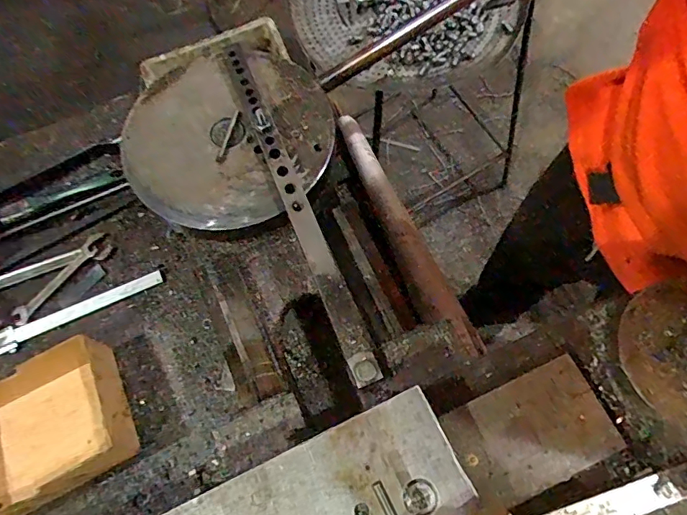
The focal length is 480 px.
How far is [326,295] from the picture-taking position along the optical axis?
362 mm

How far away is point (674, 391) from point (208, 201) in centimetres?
36.7

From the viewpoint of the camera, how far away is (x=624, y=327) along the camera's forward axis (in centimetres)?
32.5

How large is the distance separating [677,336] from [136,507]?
1.582ft

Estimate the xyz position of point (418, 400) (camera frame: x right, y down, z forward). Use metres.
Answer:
(0.045, 0.087, 0.292)

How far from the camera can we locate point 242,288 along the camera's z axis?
0.415m

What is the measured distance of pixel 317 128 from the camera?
0.430 meters

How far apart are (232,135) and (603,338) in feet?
1.125

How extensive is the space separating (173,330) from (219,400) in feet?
0.305

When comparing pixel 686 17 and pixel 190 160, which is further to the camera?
pixel 190 160

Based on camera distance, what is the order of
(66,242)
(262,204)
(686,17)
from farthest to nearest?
(66,242), (262,204), (686,17)

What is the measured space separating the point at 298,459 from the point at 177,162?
0.269m

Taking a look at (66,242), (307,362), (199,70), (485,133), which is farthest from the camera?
(485,133)

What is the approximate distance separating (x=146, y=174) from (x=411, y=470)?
1.015 ft

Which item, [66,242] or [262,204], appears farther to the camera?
[66,242]

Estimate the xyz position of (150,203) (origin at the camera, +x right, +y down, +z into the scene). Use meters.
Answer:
(-0.161, -0.045, 0.402)

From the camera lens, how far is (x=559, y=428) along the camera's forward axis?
32.0 centimetres

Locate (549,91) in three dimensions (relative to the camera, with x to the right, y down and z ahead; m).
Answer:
(0.677, -0.544, 1.579)

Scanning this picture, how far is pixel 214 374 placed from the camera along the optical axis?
1.629ft

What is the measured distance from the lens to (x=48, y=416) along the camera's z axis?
49.0 cm

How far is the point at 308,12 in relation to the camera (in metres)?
0.779

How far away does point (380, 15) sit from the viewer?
30.86 inches

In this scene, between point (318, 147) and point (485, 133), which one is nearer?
point (318, 147)
